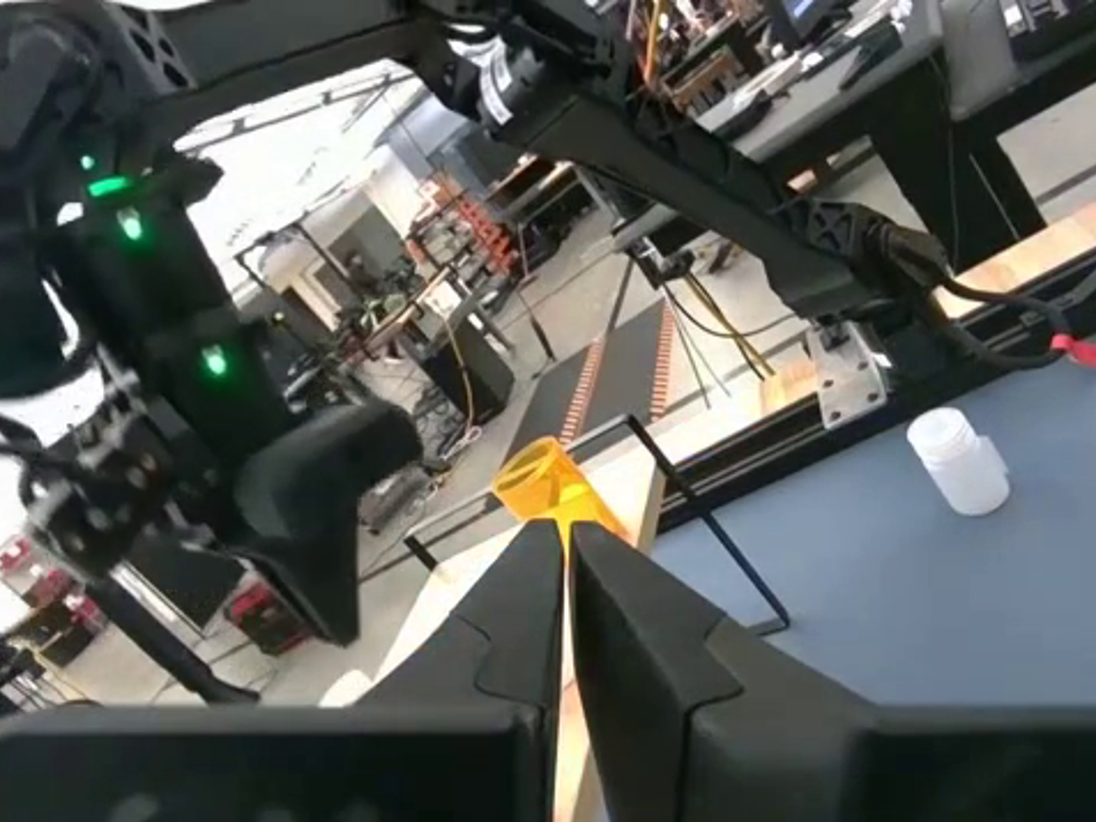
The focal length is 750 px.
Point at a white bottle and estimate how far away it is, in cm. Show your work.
Pixel: (959, 452)
Edge pixels: (930, 412), (994, 508)
Apparent size = sqrt((994 - 930)^2 + (508 - 412)^2) = 115 px
Actual size: about 6.8 cm
Depth = focal length * actual size / apparent size = 750 * 6.8 / 115 = 44.3 cm
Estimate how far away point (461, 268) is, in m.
4.394
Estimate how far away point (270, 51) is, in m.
0.319
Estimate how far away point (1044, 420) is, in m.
0.462
